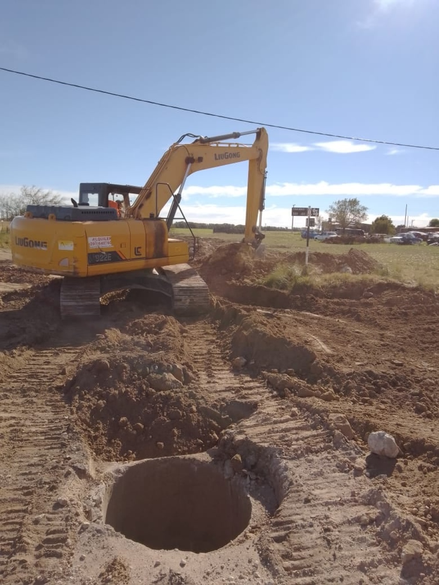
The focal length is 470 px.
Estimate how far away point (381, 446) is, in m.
4.508
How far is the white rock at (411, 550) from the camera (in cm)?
331.4
